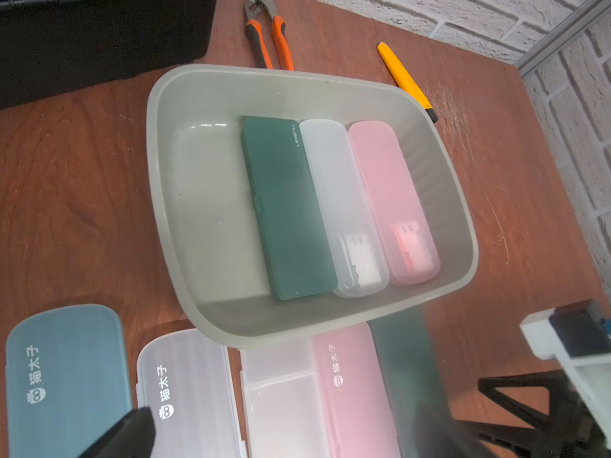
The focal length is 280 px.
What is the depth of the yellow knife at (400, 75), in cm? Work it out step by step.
Actual span ≈ 16.1 cm
Endpoints: (378, 45), (435, 122)
Apparent span = √((435 − 378)² + (122 − 45)²) = 96 px
Depth = focal length × actual span ÷ apparent span = 280 × 16.1 ÷ 96 = 47.0 cm
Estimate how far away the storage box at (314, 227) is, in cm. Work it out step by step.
Actual span ≈ 26.0 cm
Endpoints: (280, 70), (337, 328)
Apparent span = √((337 − 280)² + (328 − 70)²) = 264 px
Depth = focal length × actual span ÷ apparent span = 280 × 26.0 ÷ 264 = 27.6 cm
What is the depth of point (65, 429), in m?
0.20
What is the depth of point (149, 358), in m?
0.24
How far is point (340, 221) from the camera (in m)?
0.33
